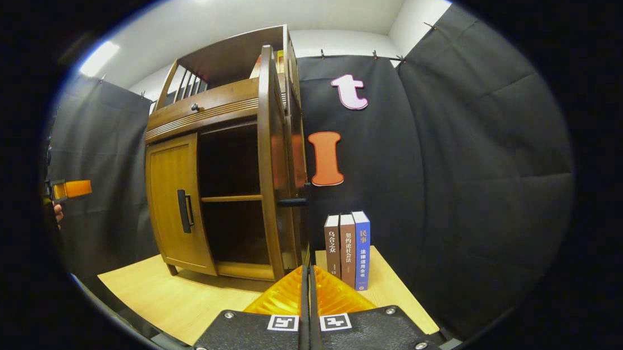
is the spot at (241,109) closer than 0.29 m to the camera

nope

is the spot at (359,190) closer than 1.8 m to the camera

yep

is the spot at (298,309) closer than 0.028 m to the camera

nope

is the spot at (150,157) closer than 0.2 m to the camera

nope

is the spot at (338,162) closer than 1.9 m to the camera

yep

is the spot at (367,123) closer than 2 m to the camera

yep

